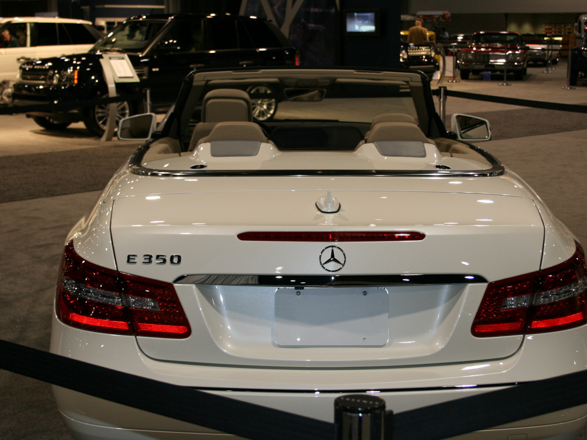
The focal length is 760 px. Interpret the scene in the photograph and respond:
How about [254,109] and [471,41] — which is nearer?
[254,109]

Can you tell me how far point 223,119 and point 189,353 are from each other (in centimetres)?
170

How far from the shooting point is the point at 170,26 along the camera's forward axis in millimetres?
12573

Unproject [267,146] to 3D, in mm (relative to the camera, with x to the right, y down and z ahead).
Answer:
(-98, -283, 2926)

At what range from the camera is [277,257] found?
6.92 ft

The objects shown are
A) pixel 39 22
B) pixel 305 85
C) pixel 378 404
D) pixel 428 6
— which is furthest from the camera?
pixel 428 6

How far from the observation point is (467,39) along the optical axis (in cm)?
3317

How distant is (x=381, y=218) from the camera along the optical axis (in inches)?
86.1

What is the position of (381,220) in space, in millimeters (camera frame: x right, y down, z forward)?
(253, 1, 2177)

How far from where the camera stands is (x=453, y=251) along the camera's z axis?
2.13 meters

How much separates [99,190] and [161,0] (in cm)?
4108

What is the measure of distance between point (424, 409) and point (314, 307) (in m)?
0.64

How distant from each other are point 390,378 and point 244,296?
465 mm

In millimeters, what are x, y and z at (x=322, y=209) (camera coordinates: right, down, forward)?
(85, -31, 2221)

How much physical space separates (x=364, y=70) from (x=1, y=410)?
238cm

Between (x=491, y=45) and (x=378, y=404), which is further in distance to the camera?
(x=491, y=45)

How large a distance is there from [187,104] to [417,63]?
18.4 meters

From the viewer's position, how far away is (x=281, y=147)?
135 inches

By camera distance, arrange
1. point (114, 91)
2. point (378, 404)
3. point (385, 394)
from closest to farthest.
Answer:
point (378, 404), point (385, 394), point (114, 91)

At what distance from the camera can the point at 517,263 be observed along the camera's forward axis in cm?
215

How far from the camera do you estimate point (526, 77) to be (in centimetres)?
2533

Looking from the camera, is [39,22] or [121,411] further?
[39,22]

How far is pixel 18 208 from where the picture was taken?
7273 millimetres
